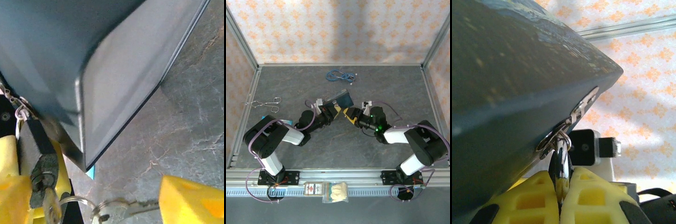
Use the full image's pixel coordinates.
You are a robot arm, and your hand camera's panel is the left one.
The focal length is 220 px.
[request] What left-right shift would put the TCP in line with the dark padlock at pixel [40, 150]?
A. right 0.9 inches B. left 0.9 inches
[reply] B.
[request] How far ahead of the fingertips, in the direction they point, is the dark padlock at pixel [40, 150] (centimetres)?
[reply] 0.7 centimetres
